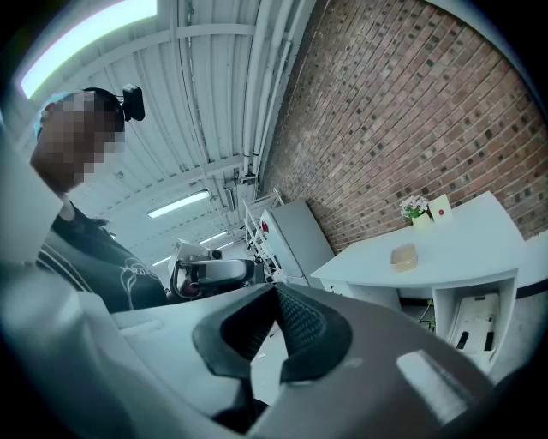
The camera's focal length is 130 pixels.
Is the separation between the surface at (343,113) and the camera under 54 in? Yes.
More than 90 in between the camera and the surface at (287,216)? No.
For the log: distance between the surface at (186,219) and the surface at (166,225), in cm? About 61.7 cm.
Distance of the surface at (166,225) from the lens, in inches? About 121.1 in.
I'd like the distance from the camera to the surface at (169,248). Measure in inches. About 154.6 in.
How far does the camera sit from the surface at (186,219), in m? About 3.347 m.
